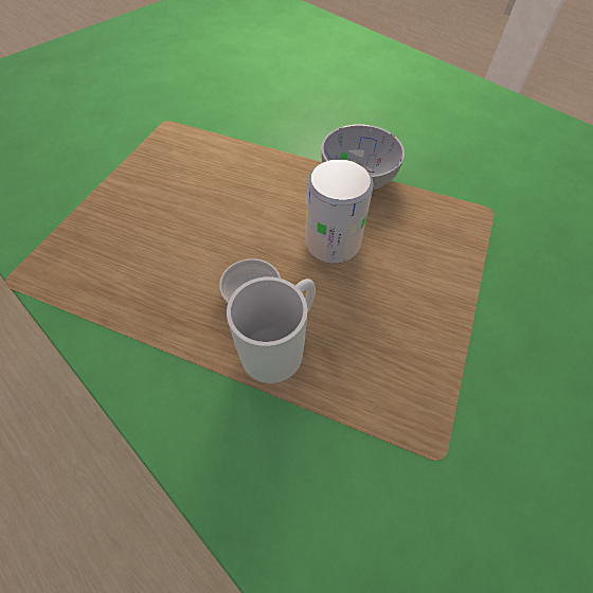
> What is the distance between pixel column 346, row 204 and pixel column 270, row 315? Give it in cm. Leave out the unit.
15
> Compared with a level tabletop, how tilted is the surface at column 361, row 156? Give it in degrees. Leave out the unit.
40
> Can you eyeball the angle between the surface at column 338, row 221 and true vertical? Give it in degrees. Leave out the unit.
0
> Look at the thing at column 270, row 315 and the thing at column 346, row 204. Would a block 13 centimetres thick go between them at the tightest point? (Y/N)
N.
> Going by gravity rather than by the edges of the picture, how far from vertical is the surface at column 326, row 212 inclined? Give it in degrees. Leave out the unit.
0
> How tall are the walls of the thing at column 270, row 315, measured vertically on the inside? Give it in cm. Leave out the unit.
9
